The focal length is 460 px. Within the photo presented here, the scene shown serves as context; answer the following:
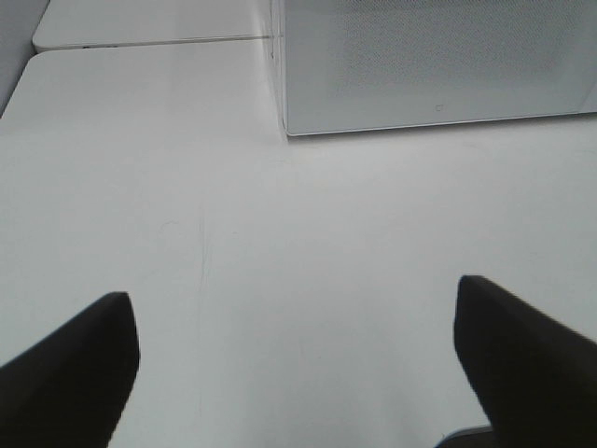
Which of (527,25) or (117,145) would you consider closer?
(527,25)

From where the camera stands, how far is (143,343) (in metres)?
0.383

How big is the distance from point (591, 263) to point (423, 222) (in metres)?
0.155

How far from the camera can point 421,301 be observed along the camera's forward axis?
1.338 feet

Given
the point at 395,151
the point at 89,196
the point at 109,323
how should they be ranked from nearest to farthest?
the point at 109,323 → the point at 89,196 → the point at 395,151

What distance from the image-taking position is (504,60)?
486mm

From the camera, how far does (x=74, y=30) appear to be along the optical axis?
2.356ft

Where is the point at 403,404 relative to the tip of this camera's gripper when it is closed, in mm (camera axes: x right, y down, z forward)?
(80, 120, 229)

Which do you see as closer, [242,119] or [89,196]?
[89,196]

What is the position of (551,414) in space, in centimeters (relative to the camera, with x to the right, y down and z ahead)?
(4.5, 3.7, 8.2)

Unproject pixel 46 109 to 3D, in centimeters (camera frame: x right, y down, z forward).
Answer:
(-31.7, -11.9, 58.9)

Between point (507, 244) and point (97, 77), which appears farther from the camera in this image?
point (97, 77)

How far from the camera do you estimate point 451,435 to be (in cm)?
33.6

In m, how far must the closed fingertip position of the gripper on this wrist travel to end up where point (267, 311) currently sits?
0.288

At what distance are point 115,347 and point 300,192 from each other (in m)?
0.392

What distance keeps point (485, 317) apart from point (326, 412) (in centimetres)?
27.5

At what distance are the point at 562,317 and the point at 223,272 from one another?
29.9 cm

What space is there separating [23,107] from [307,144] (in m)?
0.367

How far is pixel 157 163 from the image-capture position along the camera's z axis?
1.719 ft

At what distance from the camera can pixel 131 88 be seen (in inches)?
24.44

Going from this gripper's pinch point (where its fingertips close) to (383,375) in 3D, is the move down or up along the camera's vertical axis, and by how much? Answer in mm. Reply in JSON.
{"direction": "down", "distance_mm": 103}

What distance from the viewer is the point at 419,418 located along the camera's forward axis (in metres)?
0.343

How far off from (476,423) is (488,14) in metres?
0.362

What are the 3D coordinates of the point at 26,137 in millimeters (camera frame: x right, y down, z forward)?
(-322, -79, 554)

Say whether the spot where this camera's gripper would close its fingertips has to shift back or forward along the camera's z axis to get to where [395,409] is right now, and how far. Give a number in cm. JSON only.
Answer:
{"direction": "forward", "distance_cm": 22.7}

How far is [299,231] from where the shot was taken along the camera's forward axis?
459mm

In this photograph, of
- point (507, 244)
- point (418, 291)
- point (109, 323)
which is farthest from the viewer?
point (507, 244)
